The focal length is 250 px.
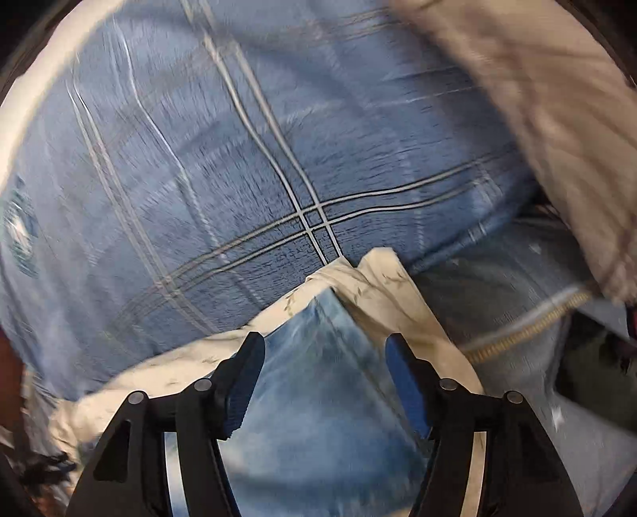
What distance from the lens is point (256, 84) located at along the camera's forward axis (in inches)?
5.65

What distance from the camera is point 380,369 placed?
14.3cm

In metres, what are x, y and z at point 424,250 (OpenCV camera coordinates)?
(0.092, -0.018, 0.206)

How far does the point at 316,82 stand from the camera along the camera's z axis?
0.485 ft

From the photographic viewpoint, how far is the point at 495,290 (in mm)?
167

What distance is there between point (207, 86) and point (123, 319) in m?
0.28

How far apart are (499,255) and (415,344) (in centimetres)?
13.1

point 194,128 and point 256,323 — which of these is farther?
point 256,323

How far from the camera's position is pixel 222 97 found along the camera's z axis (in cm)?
14.5

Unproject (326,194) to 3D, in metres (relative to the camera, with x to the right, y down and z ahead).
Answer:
(0.004, -0.060, 0.187)

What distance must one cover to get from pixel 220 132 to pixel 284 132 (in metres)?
0.05

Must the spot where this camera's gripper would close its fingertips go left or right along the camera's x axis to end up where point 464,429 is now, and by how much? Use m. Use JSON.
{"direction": "right", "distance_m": 0.040}

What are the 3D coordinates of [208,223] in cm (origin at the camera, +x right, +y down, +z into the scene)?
(-9.9, -4.1, 19.5)

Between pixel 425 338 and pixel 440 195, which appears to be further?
pixel 440 195

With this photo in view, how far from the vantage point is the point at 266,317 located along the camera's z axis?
207mm

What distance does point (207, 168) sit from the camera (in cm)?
17.2

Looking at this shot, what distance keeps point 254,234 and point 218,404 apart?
0.507 feet

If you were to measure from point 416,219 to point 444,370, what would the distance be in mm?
125

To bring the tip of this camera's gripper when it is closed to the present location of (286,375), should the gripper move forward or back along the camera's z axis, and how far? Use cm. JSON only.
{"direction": "forward", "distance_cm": 3.7}

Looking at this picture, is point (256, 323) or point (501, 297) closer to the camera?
point (501, 297)

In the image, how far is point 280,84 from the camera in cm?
14.6

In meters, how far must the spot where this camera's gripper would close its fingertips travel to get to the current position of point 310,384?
0.05

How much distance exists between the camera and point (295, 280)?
214mm

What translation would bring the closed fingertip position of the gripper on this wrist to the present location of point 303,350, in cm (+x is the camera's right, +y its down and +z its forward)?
(-1.5, 2.1, 4.5)

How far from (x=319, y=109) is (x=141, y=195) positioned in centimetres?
17.3
